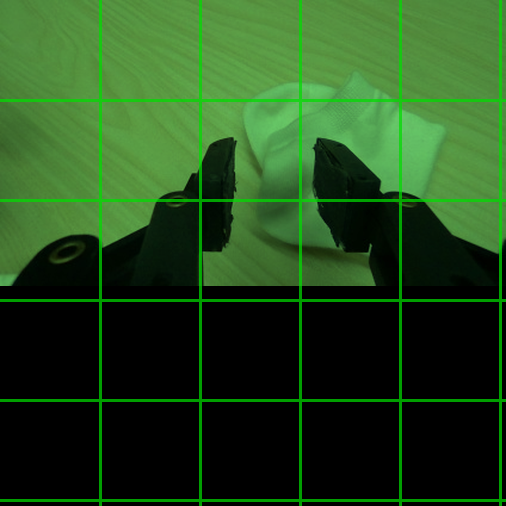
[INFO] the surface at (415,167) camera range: 0.126 m
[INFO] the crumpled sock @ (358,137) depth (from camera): 0.129 m
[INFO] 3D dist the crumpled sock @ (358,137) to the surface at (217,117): 0.081 m
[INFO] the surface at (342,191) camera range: 0.072 m
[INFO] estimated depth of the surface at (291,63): 0.176 m
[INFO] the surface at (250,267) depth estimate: 0.122 m
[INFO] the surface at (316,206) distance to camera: 0.122 m
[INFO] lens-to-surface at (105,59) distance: 0.183 m
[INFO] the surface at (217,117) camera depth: 0.159 m
